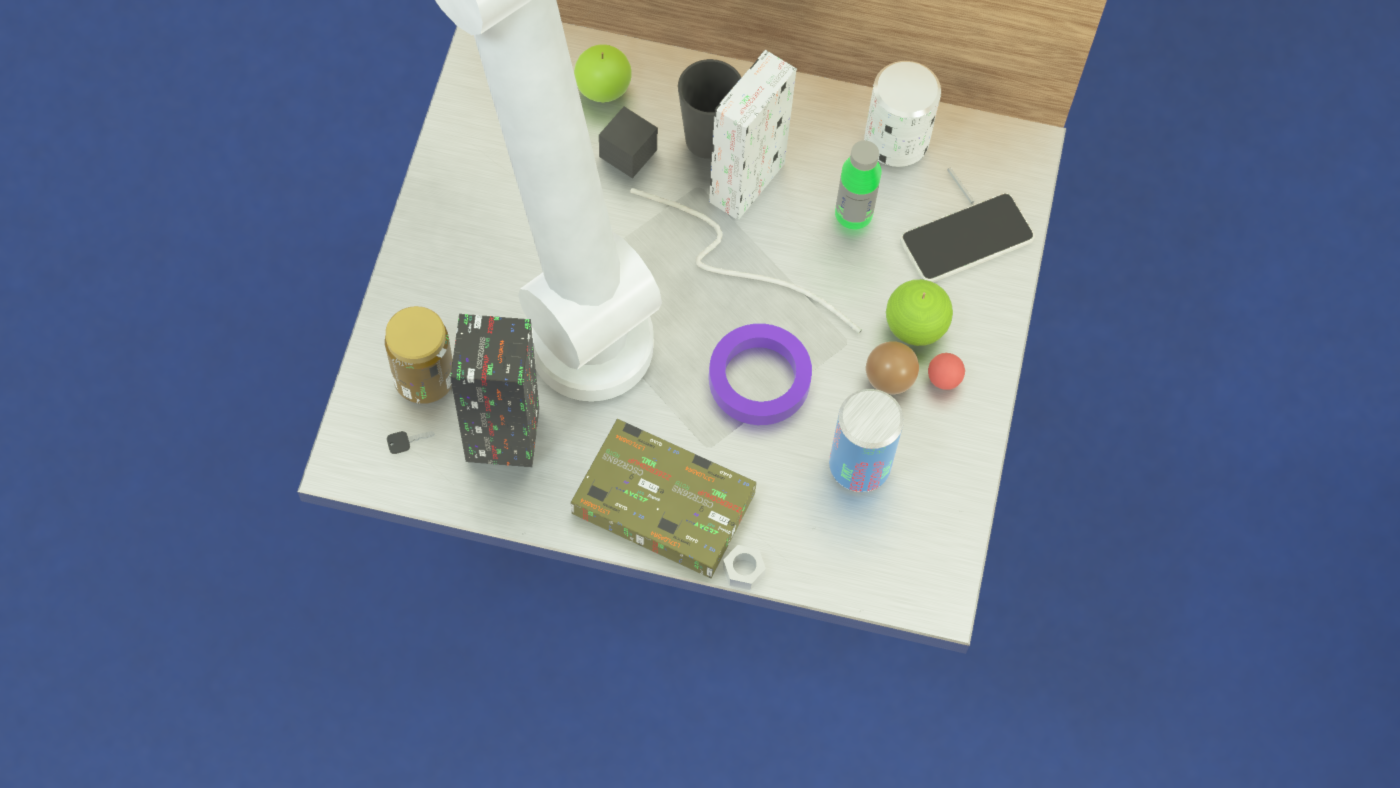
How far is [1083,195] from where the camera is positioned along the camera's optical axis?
3204mm

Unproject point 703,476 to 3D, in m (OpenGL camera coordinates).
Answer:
(0.004, -0.086, -2.196)

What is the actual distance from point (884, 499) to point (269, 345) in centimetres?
117.9

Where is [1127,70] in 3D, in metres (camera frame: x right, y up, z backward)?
(0.667, 0.505, -3.303)

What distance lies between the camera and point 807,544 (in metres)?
2.20

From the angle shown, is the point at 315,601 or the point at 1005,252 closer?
the point at 1005,252

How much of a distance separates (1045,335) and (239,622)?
1.22m

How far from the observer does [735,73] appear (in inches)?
91.44

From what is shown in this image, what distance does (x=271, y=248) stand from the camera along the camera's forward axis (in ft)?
10.26

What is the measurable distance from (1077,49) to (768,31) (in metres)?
0.38

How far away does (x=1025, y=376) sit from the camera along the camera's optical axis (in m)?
3.07

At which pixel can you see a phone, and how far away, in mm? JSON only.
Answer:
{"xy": [967, 237], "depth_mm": 2355}

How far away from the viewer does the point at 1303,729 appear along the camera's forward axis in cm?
285.5

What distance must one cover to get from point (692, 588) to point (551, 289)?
1.129ft

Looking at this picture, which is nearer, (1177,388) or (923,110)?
(923,110)

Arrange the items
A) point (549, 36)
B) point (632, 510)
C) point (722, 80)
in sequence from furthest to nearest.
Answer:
1. point (722, 80)
2. point (632, 510)
3. point (549, 36)

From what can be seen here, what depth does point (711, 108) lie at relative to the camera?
239.6cm

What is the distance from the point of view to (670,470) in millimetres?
2197

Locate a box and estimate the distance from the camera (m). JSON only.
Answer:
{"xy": [663, 498], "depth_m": 2.184}
